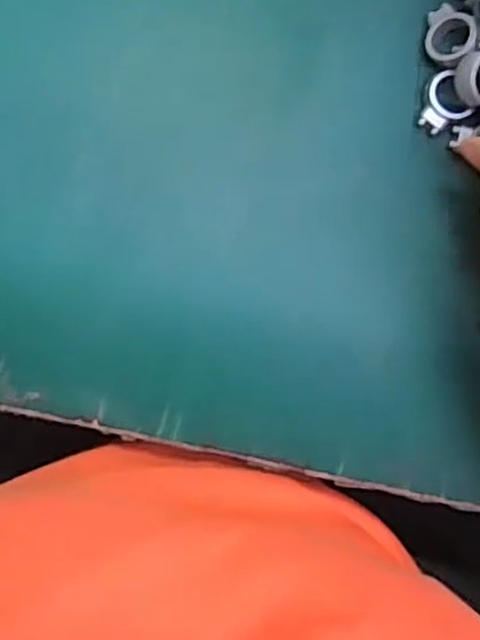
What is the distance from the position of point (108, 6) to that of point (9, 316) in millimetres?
159

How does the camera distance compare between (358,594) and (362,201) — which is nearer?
(358,594)

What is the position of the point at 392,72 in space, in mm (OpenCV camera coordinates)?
(78, -126, 333)

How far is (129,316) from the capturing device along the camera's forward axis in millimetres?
329

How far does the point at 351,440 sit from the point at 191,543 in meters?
0.116

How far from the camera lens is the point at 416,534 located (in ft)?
1.480

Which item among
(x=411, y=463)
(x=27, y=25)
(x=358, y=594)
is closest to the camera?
(x=358, y=594)

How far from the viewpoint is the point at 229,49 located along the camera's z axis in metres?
0.320

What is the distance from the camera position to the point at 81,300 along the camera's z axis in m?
0.325

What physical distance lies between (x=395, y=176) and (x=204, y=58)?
112 mm

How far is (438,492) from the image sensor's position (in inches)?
13.47

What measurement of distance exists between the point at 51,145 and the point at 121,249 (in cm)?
6.1

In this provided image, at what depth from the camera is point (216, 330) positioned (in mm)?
333

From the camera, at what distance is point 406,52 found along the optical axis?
33.4 centimetres

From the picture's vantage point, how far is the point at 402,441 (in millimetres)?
341

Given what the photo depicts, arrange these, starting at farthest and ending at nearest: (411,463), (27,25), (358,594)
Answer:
(411,463)
(27,25)
(358,594)

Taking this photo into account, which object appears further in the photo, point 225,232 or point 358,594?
point 225,232

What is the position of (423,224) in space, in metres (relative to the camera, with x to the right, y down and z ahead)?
(0.091, -0.048, 0.335)

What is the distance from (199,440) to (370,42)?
0.707 ft

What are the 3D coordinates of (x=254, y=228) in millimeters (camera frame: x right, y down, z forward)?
(7, -46, 331)

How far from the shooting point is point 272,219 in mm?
331

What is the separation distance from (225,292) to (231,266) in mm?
13

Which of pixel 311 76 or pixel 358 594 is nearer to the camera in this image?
pixel 358 594
